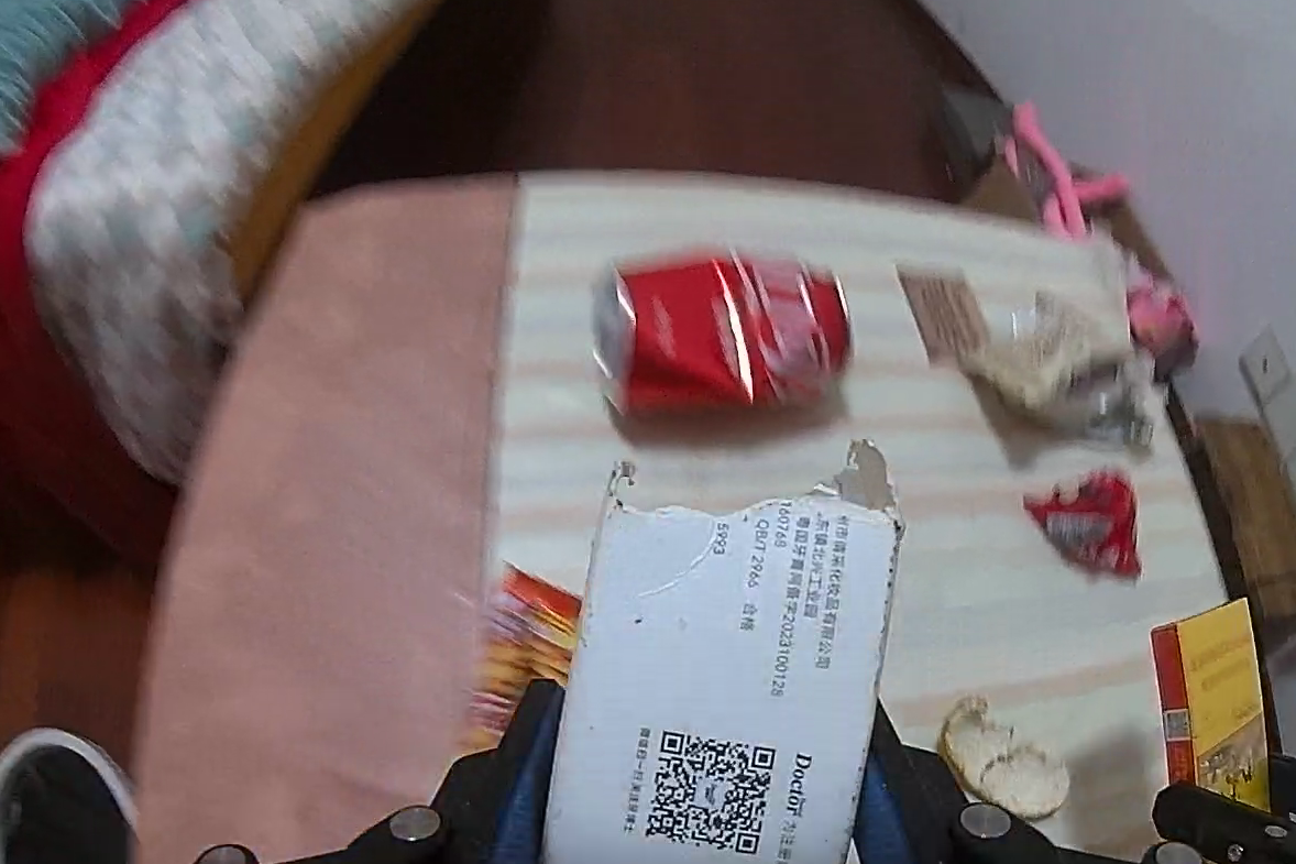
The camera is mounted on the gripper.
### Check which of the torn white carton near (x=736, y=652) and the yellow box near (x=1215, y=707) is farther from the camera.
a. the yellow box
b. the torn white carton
a.

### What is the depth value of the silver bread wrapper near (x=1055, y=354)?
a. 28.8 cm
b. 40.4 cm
a.

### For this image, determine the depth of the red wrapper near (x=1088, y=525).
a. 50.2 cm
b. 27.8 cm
b.

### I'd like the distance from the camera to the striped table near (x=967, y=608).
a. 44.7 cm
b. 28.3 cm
b.

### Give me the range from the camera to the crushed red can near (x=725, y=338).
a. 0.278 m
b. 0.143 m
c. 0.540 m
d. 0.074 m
a.

